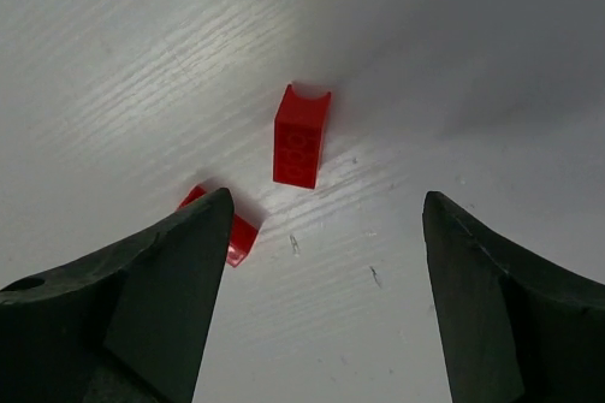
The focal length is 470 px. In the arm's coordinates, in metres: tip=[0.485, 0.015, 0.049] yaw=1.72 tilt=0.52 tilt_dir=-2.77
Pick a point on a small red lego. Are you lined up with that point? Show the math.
Small red lego: at (300, 120)
Spot straight below the gripper: (339, 165)
Gap right in the image: about -0.011 m
Gap up in the image: about 0.022 m
Image right, in the arm's axes = (cos(yaw), sin(yaw)) = (cos(1.72), sin(1.72)) = (-0.149, 0.989)
Image up, in the arm's axes = (-sin(yaw), cos(yaw)) = (-0.989, -0.149)
Move = gap right * image right + gap up * image up = -0.011 * (-0.149, 0.989) + 0.022 * (-0.989, -0.149) = (-0.020, -0.014) m
Target = tip + move = (0.485, 0.015) + (-0.020, -0.014) = (0.465, 0.001) m
Distance to move = sqrt((-0.020)^2 + (-0.014)^2) = 0.024 m
Lined up (within 0.02 m)? 0.024 >= 0.02, so no
